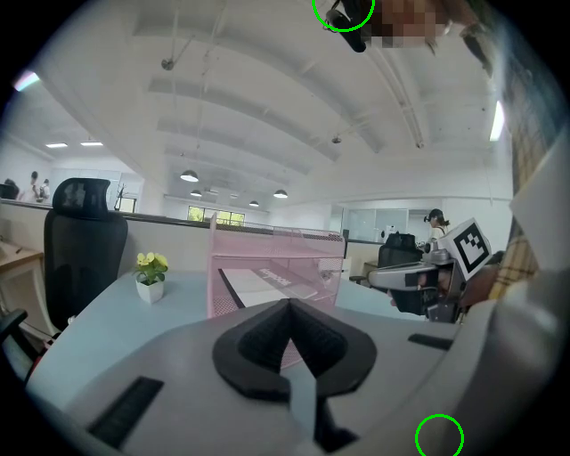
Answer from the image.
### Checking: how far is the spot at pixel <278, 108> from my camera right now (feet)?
roughly 7.8 ft

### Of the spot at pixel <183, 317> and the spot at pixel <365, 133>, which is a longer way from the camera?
the spot at pixel <365, 133>

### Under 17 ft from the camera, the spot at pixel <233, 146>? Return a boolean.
true

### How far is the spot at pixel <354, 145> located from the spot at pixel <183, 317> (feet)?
roughly 14.3 ft

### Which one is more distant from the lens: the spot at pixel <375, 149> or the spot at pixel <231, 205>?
the spot at pixel <231, 205>

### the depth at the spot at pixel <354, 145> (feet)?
roughly 10.2 ft

